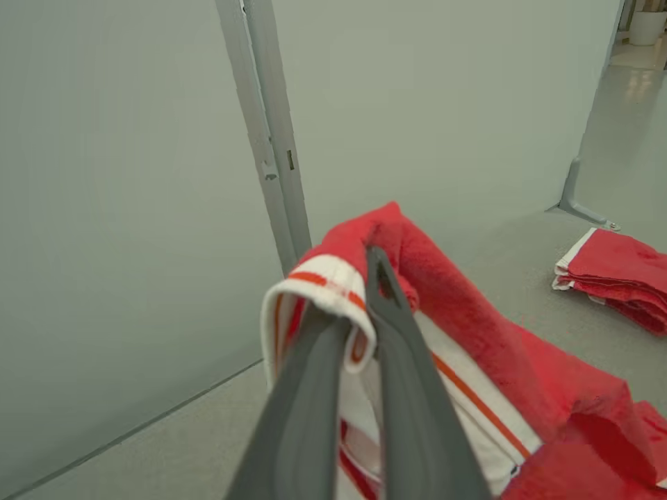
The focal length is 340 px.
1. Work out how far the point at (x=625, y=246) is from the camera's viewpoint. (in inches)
~18.7 in
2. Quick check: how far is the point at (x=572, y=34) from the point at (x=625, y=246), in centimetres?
~63.1 cm
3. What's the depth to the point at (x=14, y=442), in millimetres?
~537 mm
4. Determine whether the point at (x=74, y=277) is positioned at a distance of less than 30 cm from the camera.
no
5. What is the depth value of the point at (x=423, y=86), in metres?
~0.638 m
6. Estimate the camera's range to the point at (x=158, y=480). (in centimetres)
~30.1 cm
